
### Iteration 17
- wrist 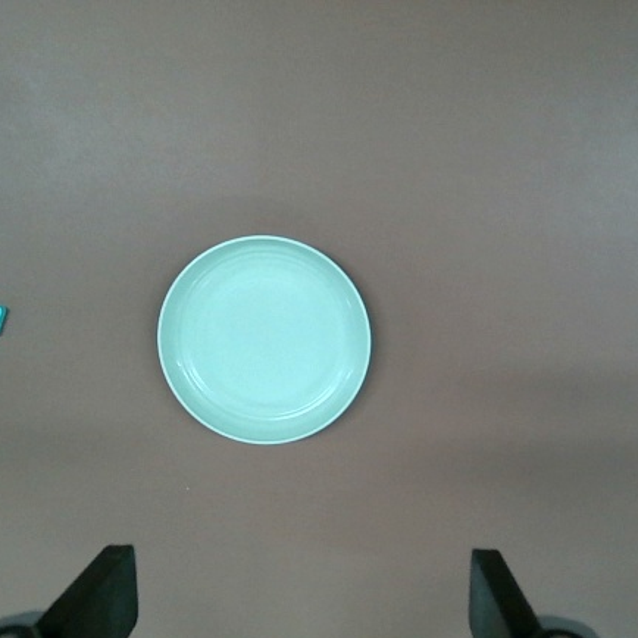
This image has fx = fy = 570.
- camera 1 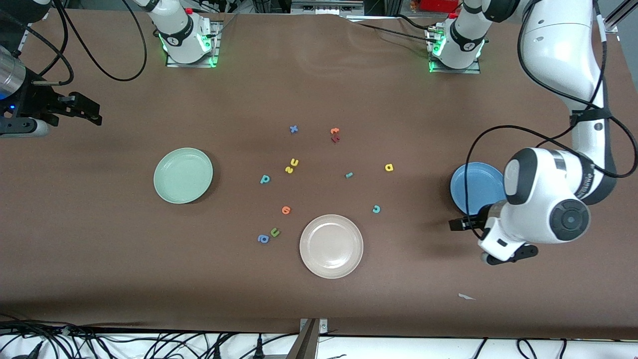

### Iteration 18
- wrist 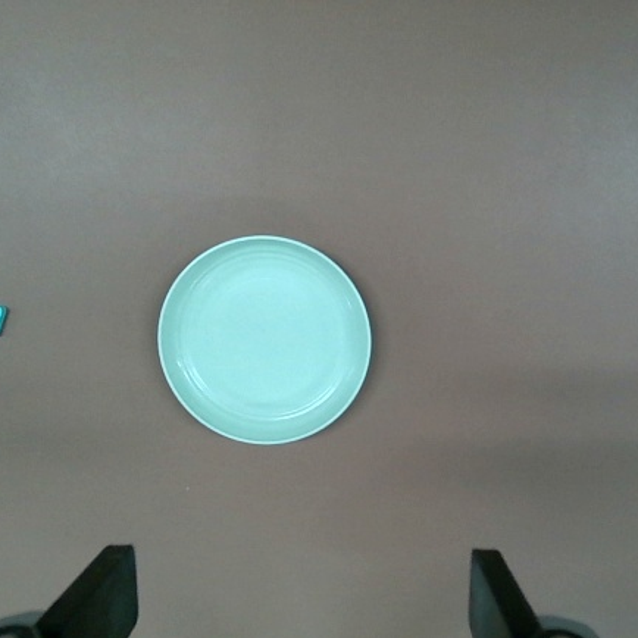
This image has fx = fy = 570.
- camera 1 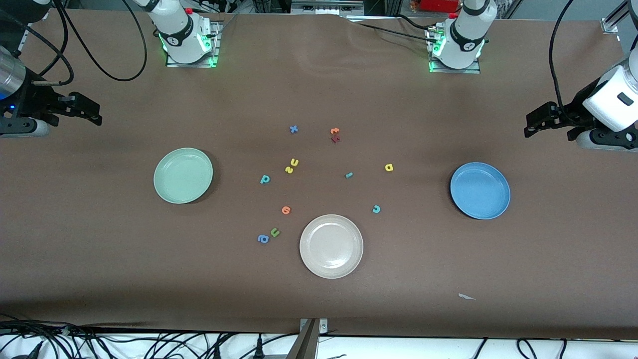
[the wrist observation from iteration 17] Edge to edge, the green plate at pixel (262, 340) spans 201 millimeters.
